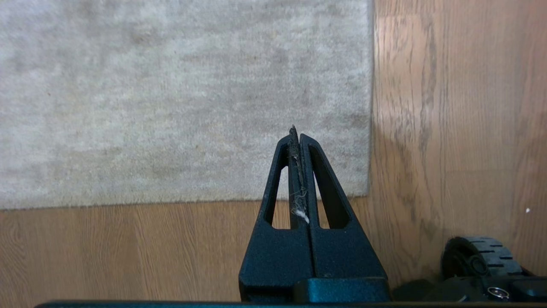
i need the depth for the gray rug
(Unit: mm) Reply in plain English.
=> I'd say 547 mm.
